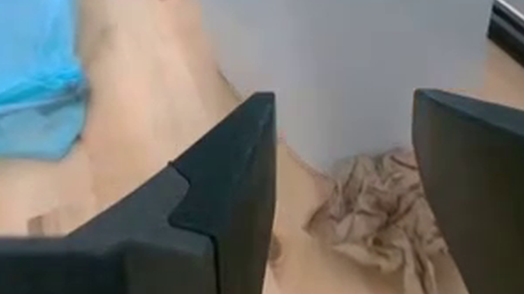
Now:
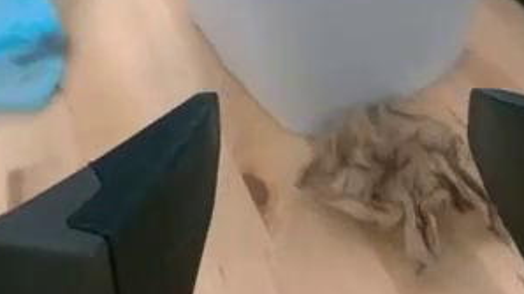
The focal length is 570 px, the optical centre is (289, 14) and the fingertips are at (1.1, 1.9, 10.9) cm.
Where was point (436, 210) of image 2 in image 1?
[433, 258]
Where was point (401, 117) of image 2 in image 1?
[405, 167]
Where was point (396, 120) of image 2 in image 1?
[400, 170]
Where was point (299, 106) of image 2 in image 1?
[317, 148]
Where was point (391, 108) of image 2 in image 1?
[396, 158]
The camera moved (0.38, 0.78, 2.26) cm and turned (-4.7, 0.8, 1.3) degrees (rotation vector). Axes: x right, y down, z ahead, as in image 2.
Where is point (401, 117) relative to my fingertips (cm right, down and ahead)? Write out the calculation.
Match in image 1: (405, 167)
Lens distortion: small
Without the rotation = (405, 167) rotated by (4.7, -0.8, -1.3) degrees = (398, 115)
Parallax in x = 398 − 401 = -3 px, too small to triangulate
Depth ≈ 33.5 cm
Right of the camera = (x − centre x) × depth / focal length = (401 − 289) × 33.5 / 570 = 6.6 cm
Down from the camera = (y − centre y) × depth / focal length = (117 − 14) × 33.5 / 570 = 6.1 cm
Offset = (right, down, depth) − fingertips = (6.6, 6.1, 33.5) − (1.1, 1.9, 10.9) = (5.5, 4.2, 22.6) cm
Would closing now pinch that exact spot? no
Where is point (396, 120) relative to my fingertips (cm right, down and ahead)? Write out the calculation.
Match in image 1: (400, 170)
Lens distortion: small
Without the rotation = (400, 170) rotated by (4.7, -0.8, -1.3) degrees = (393, 118)
Parallax in x = 393 − 396 = -3 px, too small to triangulate
Depth ≈ 33.2 cm
Right of the camera = (x − centre x) × depth / focal length = (396 − 289) × 33.2 / 570 = 6.2 cm
Down from the camera = (y − centre y) × depth / focal length = (120 − 14) × 33.2 / 570 = 6.2 cm
Offset = (right, down, depth) − fingertips = (6.2, 6.2, 33.2) − (1.1, 1.9, 10.9) = (5.1, 4.3, 22.3) cm
Would closing now pinch that exact spot? no
